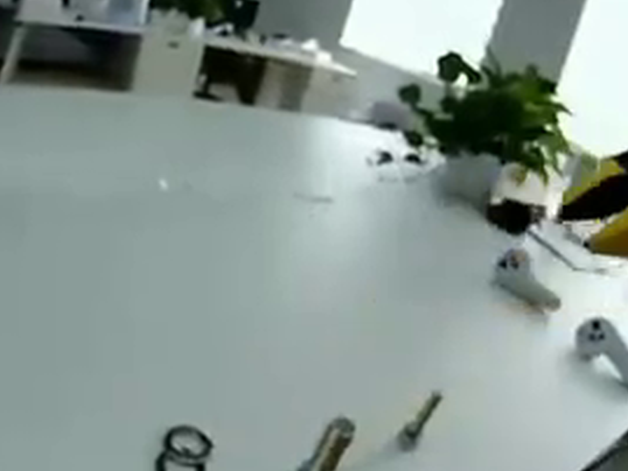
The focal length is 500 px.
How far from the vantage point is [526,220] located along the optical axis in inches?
41.99

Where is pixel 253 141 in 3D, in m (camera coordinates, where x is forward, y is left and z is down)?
(1.052, 0.128, -0.205)

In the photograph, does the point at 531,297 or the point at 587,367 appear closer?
the point at 587,367

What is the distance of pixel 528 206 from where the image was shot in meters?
1.081

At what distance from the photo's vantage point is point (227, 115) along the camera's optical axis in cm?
120.8

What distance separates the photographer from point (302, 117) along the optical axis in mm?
1440

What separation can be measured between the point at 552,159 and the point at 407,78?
3019mm

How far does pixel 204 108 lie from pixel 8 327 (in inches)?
37.07

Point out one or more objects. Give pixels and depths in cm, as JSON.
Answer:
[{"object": "potted plant", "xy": [489, 122], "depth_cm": 108.1}, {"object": "broad white table", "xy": [64, 285], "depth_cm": 43.7}]

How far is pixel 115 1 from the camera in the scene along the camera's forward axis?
120.11 inches

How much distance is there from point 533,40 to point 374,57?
1.774m

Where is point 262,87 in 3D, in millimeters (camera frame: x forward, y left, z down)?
(4030, 411, -1251)

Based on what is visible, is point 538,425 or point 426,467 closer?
point 426,467

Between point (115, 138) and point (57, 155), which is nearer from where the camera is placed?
point (57, 155)

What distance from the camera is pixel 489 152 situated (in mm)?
1071

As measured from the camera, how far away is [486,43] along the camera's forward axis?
10.699 feet

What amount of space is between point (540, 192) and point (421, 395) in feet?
3.274

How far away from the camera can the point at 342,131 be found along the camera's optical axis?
1.412 m
